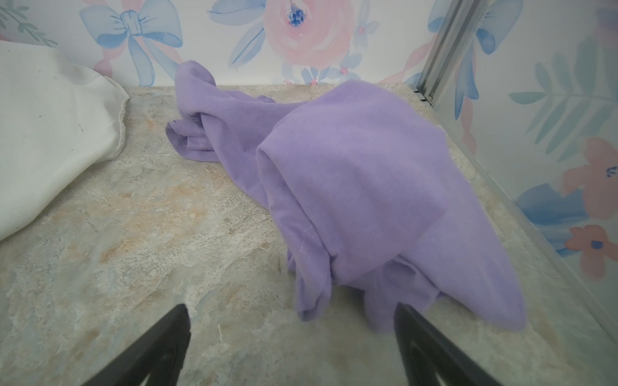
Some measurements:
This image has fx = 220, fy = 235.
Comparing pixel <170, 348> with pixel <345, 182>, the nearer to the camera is pixel <170, 348>.
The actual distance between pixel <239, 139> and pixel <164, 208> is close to 97 mm.
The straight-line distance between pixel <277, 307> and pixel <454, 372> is 120 mm.
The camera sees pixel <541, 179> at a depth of 256 mm.
